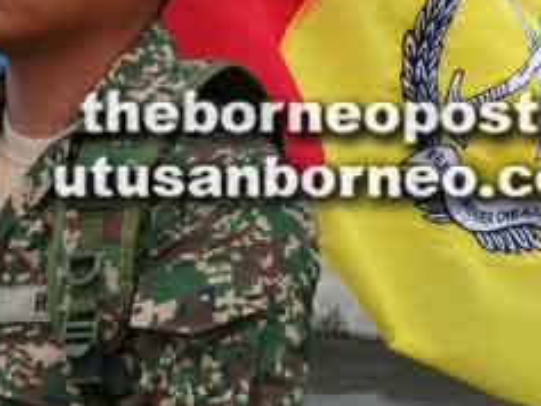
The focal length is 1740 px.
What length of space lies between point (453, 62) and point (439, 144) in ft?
0.45

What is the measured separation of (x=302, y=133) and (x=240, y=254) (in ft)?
3.52

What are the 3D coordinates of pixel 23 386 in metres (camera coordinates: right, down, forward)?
(-0.26, 0.19, 1.83)

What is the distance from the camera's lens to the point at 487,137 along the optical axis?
9.46 ft

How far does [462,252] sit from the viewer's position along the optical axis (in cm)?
283

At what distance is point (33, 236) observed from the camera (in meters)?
1.88

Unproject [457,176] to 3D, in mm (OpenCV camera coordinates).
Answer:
(308, -43, 2861)

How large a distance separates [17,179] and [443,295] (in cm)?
103

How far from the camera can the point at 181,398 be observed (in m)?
1.72

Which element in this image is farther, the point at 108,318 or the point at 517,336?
the point at 517,336

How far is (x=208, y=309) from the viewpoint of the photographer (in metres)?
1.72

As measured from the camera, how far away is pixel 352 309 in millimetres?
8669

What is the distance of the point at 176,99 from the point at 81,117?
0.11 meters

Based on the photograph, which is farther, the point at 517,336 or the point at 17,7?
the point at 517,336

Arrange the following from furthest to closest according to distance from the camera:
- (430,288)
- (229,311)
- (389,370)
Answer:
(389,370)
(430,288)
(229,311)

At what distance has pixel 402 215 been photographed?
9.23ft

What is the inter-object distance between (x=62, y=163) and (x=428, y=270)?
107 cm

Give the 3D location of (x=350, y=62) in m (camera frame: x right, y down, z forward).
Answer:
(0.13, -0.23, 2.89)

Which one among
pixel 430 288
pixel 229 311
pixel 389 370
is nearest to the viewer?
pixel 229 311

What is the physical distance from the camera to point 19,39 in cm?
188

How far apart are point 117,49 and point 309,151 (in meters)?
0.92

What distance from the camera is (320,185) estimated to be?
2779mm

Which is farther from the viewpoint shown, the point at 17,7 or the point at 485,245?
the point at 485,245
